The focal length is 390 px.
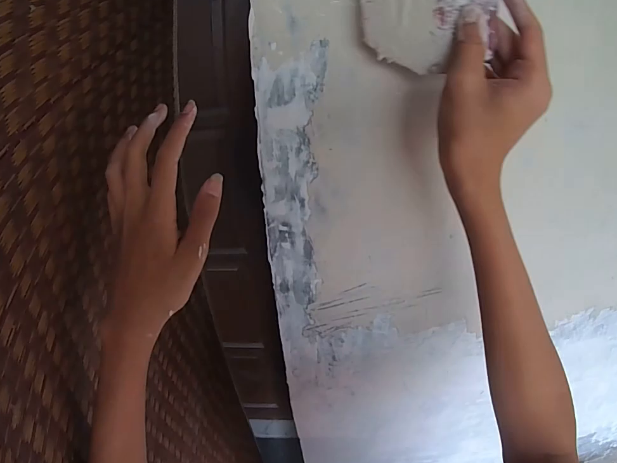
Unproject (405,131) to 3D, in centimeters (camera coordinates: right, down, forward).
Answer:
(8.2, -8.8, 32.3)

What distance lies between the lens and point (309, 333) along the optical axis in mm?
475

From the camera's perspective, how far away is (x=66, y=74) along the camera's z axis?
0.740 ft

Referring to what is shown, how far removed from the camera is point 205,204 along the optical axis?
283 mm

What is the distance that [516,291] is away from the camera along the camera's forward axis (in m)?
0.242

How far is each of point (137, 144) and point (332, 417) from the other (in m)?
0.513

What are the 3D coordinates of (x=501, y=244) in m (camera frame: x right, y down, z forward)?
(0.130, 0.008, 0.239)

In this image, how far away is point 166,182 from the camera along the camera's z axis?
10.42 inches

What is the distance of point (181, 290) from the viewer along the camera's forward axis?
0.912ft

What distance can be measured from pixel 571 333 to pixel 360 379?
327 millimetres

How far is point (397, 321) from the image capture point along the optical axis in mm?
457

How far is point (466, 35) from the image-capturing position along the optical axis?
214 millimetres

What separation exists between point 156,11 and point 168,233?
28.1 centimetres

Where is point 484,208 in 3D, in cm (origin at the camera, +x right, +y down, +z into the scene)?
(11.4, -1.6, 23.6)

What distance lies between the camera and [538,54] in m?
0.194
